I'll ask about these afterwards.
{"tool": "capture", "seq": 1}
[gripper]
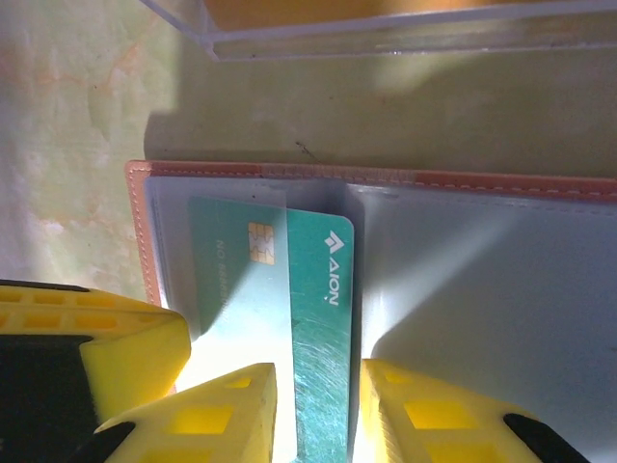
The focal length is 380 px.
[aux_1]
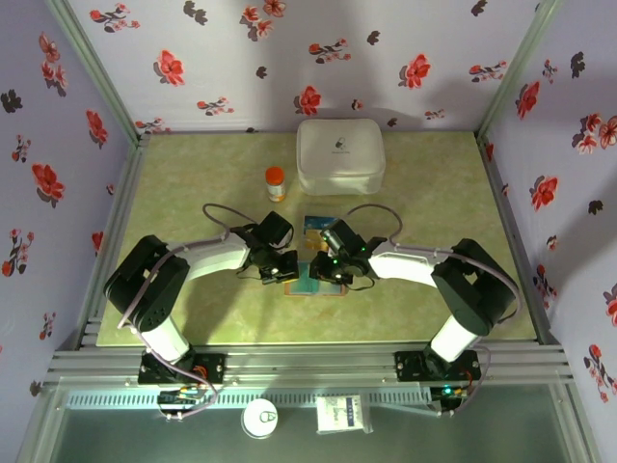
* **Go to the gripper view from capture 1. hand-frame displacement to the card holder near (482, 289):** Right: 3.6 centimeters, up: 2.6 centimeters, forward: 0.0 centimeters
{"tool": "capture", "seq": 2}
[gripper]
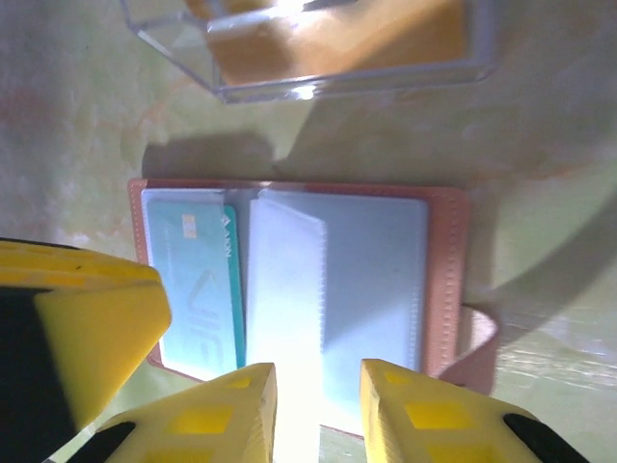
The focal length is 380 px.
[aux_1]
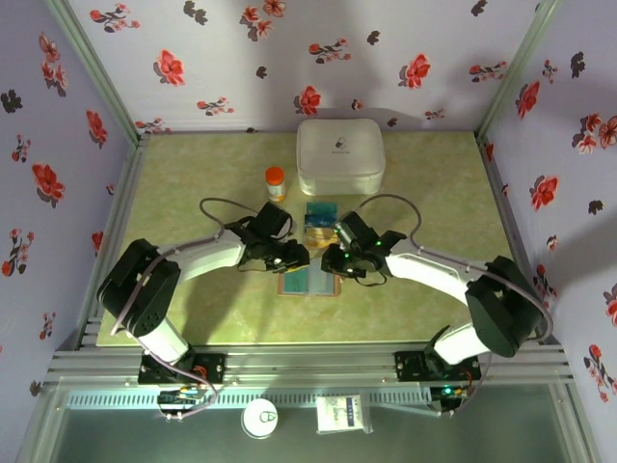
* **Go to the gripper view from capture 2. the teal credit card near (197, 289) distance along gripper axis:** 7.8 centimeters
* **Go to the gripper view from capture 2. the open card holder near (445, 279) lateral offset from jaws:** Right: 4.6 centimeters
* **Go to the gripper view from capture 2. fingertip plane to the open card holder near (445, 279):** 4.4 centimeters
